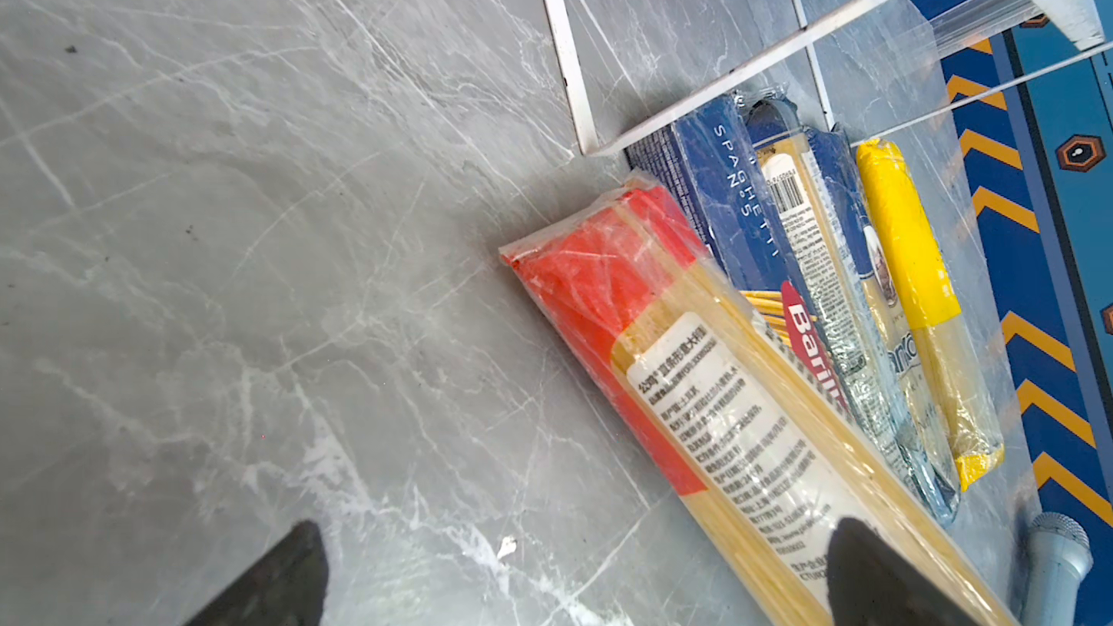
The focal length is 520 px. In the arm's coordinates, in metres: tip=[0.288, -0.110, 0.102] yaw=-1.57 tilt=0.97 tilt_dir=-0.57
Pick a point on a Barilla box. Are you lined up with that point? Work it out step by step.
Barilla box: at (698, 157)
Where the gripper would land, going straight down: (392, 505)
Gap right in the picture ≈ 0.119 m
Gap up in the picture ≈ 0.135 m
Picture right, in the arm's axes = (cos(yaw), sin(yaw)) = (cos(-1.57), sin(-1.57)) = (0.001, -1.000)
Picture up, in the arm's axes = (-sin(yaw), cos(yaw)) = (1.000, 0.001)
Move = gap right * picture right + gap up * picture up = 0.119 * (0.001, -1.000) + 0.135 * (1.000, 0.001) = (0.135, -0.119) m
Target = tip + move = (0.288, -0.110) + (0.135, -0.119) = (0.423, -0.229) m
Length of the move = sqrt(0.135^2 + (-0.119)^2) = 0.180 m
Lined up (within 0.02 m)? 0.180 >= 0.02, so no
